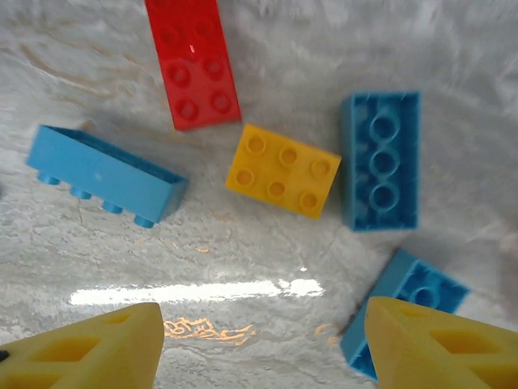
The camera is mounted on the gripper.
How should I move — left/right, up/down — so the gripper aims at the long red brick at (193, 64)? -> left by 31 millimetres, then up by 64 millimetres
Robot, how far are your fingertips from the light blue brick at (106, 175)? -> approximately 91 millimetres
Shift the hand to face the orange six-stud brick at (283, 170): how much over and up or down? -> right by 10 millimetres, then up by 19 millimetres
How far is the orange six-stud brick at (283, 170) beyond where the jaws currently end, along the gripper axis? -> approximately 69 millimetres
Which gripper-frame move puts the fingers right at the dark blue brick at (380, 159)? -> right by 57 millimetres, then up by 23 millimetres, then forward by 73 millimetres
